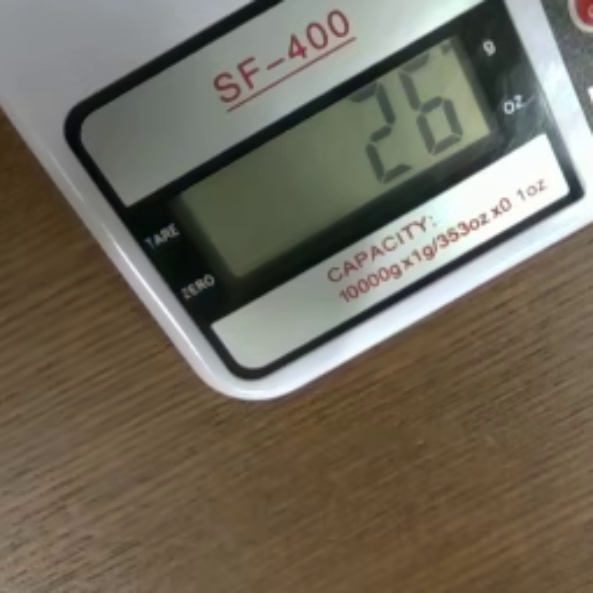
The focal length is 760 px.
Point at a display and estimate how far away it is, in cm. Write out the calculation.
Location: (408, 122)
Endpoints: (201, 239), (474, 84)
Apparent size = sqrt((474 - 201)**2 + (239 - 84)**2) = 314 px
Actual size ~ 5.0 cm
Depth = focal length * actual size / apparent size = 760 * 5.0 / 314 = 12.1 cm
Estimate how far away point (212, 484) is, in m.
0.154
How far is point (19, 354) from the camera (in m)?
0.143
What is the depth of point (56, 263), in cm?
13.9
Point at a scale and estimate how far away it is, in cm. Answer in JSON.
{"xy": [361, 26], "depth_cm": 11.4}
